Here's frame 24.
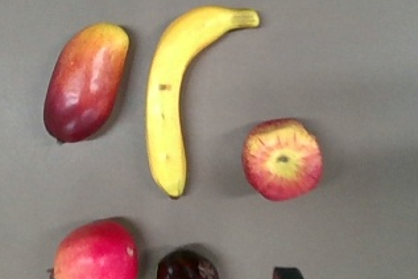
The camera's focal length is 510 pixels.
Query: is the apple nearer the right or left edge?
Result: right
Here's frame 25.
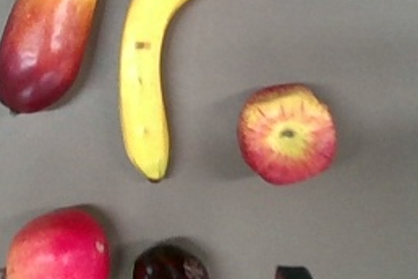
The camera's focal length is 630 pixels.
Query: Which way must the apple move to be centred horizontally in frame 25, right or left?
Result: left
